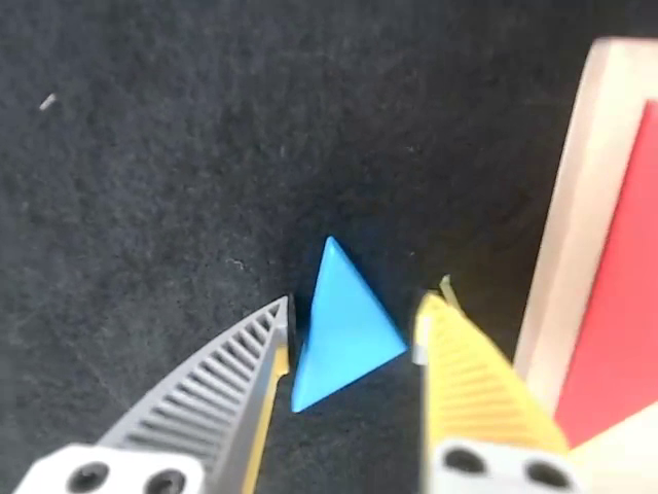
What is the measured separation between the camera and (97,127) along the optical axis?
0.10 m

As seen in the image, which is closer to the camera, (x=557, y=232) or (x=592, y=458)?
(x=557, y=232)

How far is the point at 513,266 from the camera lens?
0.12 m

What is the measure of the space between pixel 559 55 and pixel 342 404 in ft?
0.34

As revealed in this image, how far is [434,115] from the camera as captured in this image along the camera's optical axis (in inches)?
4.03

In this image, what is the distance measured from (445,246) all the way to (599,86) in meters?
0.05

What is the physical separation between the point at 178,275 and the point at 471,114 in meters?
0.08

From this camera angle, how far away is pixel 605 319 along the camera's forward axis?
0.374 feet

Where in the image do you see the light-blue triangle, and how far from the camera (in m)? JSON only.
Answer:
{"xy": [343, 330], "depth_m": 0.113}

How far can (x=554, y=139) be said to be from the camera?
104 millimetres

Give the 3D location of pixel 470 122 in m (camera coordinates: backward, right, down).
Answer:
(-0.103, 0.033, -0.026)

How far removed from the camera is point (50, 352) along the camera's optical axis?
129mm

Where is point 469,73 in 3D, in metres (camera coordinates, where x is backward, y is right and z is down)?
(-0.099, 0.032, -0.035)

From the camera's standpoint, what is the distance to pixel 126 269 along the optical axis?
11.8cm

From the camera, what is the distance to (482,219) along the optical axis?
0.11 m

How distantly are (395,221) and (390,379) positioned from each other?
0.05 metres

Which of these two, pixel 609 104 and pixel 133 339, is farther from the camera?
pixel 133 339
